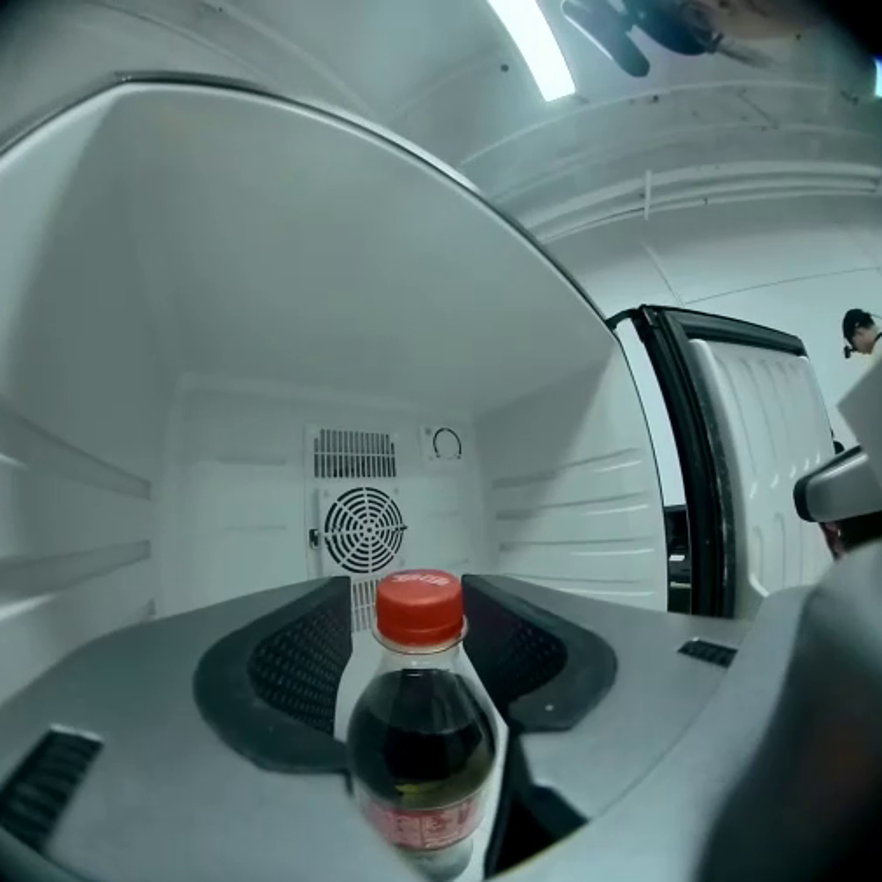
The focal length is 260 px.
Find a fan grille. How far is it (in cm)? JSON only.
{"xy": [362, 530], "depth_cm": 24.0}
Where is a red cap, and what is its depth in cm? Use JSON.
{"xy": [416, 619], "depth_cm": 7.9}
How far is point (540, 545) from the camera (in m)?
0.274
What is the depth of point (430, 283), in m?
0.138
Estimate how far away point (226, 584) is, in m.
0.168
